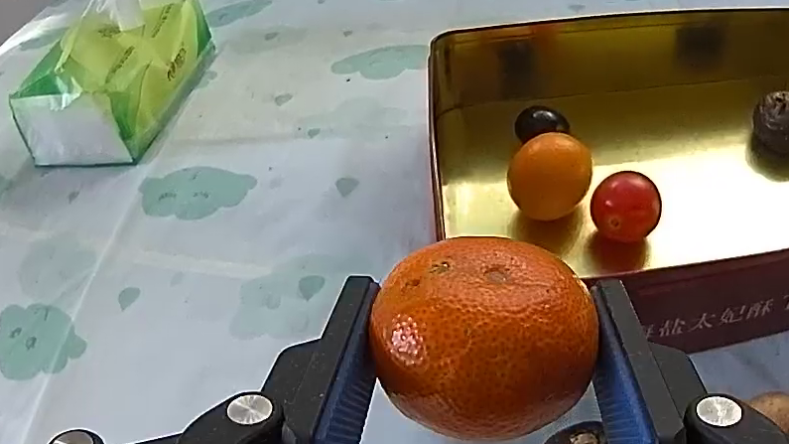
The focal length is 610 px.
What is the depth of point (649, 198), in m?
0.24
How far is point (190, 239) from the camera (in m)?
0.27
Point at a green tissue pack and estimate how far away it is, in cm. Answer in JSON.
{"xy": [101, 95], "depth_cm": 29.9}
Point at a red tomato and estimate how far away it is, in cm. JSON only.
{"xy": [625, 204], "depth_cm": 24.2}
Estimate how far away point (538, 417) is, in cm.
9.4
